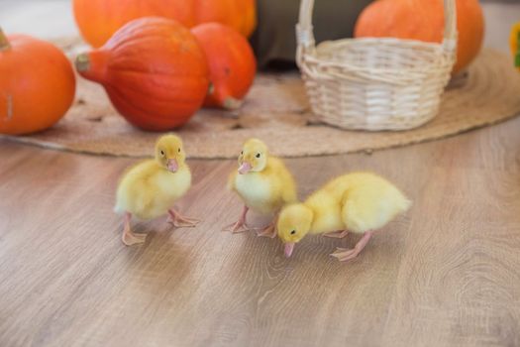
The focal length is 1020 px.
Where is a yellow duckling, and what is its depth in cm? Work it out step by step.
Location: (343, 211)
Endpoints: (278, 231), (402, 193)
Apparent size = √((402 - 278)² + (231 - 193)²) = 130 px
Actual size ≈ 13.3 cm
Depth = focal length × actual size / apparent size = 1020 × 13.3 / 130 = 104.4 cm
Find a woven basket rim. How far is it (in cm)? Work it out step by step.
Location: (372, 69)
Endpoints: (303, 61), (450, 63)
Apparent size = √((450 - 303)² + (63 - 61)²) = 147 px
Actual size ≈ 20.2 cm
Depth = focal length × actual size / apparent size = 1020 × 20.2 / 147 = 140.2 cm
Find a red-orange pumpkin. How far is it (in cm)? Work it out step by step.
Location: (151, 72)
Endpoints: (80, 55), (205, 95)
Apparent size = √((205 - 80)² + (95 - 55)²) = 131 px
Actual size ≈ 17.7 cm
Depth = focal length × actual size / apparent size = 1020 × 17.7 / 131 = 137.8 cm
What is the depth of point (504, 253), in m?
1.061
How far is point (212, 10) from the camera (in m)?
1.642
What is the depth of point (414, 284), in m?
1.011
